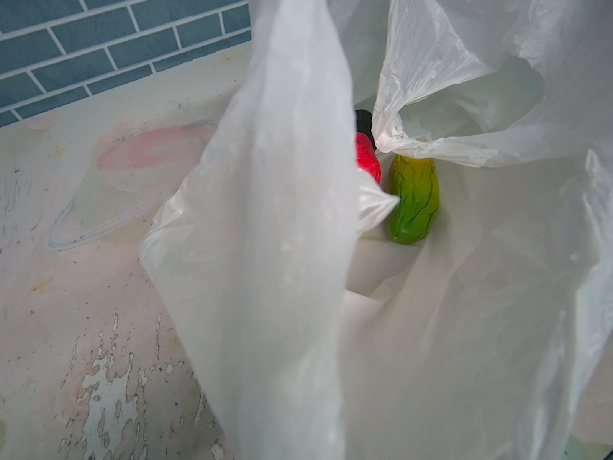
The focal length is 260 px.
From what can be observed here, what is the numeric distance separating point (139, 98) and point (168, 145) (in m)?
0.135

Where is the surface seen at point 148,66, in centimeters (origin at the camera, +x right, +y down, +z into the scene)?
(-30.7, -29.2, 48.4)

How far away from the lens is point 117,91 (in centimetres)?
43.6

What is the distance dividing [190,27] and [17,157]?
0.361 m

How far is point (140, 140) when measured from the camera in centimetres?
37.4

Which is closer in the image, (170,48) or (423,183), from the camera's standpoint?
(423,183)

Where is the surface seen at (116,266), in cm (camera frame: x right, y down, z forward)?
(-21.8, 3.9, 26.7)

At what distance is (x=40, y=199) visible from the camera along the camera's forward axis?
30.9 centimetres

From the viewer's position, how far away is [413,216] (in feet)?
0.815

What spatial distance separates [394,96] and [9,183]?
1.623ft

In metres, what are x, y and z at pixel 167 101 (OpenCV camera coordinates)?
(-0.237, -0.202, 0.425)

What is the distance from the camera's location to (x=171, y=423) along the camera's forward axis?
0.645ft

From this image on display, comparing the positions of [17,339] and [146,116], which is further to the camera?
[146,116]

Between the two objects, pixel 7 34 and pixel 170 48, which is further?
pixel 170 48

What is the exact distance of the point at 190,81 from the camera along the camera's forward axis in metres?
0.456

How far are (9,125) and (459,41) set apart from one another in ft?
2.012

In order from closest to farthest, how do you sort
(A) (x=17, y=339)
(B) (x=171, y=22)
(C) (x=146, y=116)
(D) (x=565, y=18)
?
(D) (x=565, y=18) < (A) (x=17, y=339) < (C) (x=146, y=116) < (B) (x=171, y=22)

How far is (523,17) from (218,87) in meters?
0.413

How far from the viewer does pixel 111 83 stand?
1.520 feet

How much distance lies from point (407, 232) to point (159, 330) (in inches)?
10.08

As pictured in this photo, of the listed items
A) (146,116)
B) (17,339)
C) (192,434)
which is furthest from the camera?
(146,116)

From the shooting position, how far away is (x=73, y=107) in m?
0.408

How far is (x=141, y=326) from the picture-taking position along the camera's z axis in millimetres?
237
